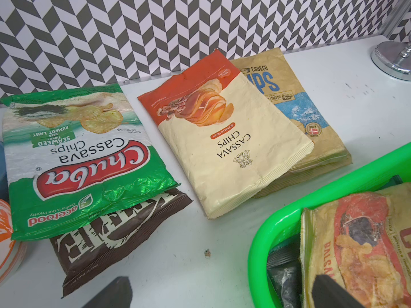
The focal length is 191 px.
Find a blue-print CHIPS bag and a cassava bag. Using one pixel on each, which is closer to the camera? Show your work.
Blue-print CHIPS bag: at (305, 113), depth ≈ 37.7 cm
Cassava bag: at (225, 149), depth ≈ 32.4 cm
Depths: 32.4 < 37.7
Closer to the camera: cassava bag
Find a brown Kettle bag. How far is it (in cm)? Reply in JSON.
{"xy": [113, 240], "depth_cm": 24.3}
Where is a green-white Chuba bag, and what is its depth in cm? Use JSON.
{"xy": [83, 163], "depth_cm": 27.4}
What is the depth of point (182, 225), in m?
0.290
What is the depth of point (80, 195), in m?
0.246
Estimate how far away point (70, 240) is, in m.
0.236
